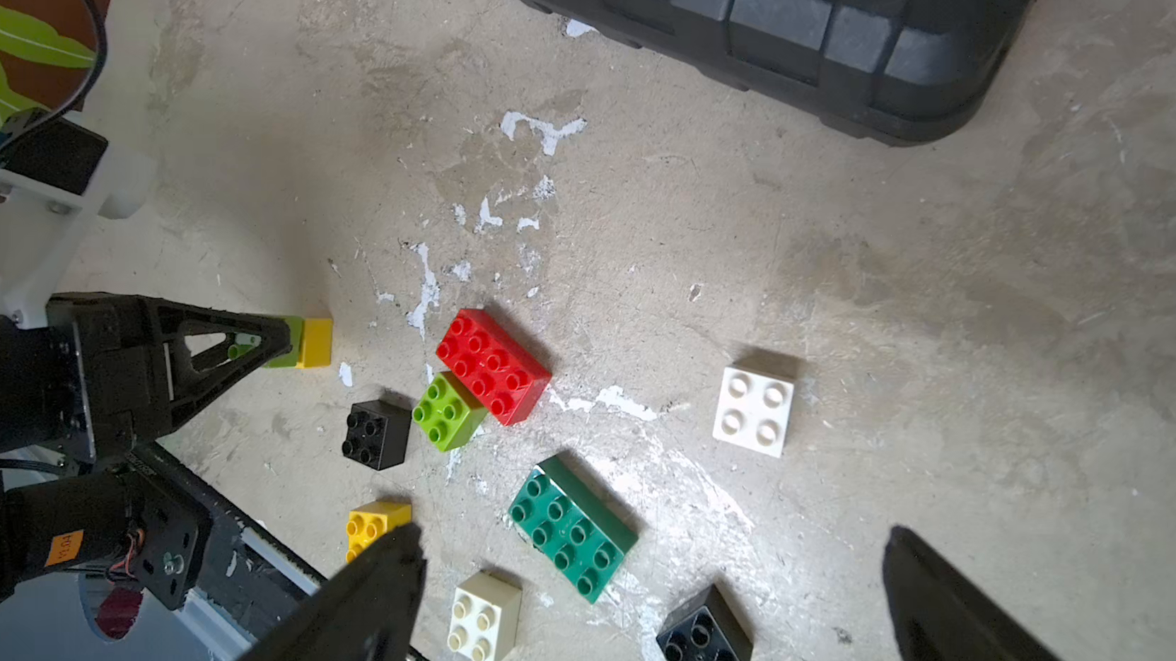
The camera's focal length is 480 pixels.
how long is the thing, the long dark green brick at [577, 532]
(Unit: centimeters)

Probably 6.3 cm.

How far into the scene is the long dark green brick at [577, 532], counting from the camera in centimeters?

Around 24.4 cm.

